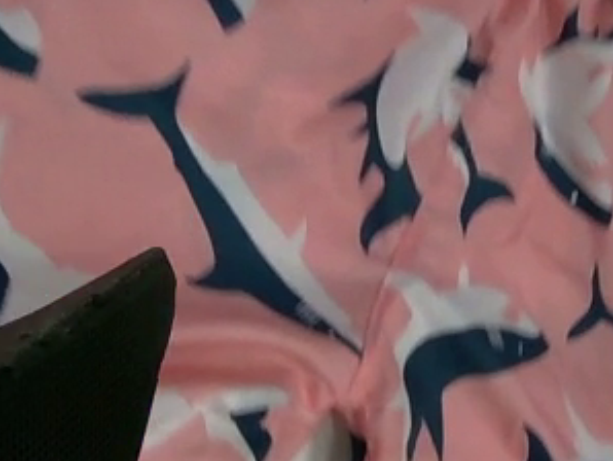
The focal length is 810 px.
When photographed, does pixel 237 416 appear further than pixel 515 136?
No

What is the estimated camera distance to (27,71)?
315 millimetres

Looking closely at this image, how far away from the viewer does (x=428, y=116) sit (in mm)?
385

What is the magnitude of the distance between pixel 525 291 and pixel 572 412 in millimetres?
69

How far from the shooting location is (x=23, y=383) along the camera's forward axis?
0.327 feet

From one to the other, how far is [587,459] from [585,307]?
7.9 cm

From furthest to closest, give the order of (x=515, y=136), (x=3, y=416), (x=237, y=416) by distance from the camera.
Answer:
1. (x=515, y=136)
2. (x=237, y=416)
3. (x=3, y=416)

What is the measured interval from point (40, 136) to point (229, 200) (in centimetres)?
7.6

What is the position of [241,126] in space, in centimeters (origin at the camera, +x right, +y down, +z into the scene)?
(-2.6, -4.4, 35.0)

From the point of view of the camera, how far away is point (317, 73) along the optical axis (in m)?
0.368

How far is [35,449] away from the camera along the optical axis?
4.06 inches

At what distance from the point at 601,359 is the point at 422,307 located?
128mm

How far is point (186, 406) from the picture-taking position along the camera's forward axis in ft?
1.022

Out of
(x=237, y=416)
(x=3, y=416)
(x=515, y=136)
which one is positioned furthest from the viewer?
(x=515, y=136)

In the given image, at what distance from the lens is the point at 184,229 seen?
33.4cm

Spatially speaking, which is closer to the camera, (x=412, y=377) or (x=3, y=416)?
(x=3, y=416)

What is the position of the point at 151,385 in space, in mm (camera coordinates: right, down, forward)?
(-26, 26, 145)

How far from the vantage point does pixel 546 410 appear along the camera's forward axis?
1.341ft

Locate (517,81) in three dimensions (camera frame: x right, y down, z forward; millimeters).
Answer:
(113, -79, 421)

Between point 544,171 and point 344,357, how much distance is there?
0.162 meters

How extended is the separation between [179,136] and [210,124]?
0.015 metres

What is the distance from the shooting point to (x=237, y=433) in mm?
318

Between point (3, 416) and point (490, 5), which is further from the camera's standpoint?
point (490, 5)
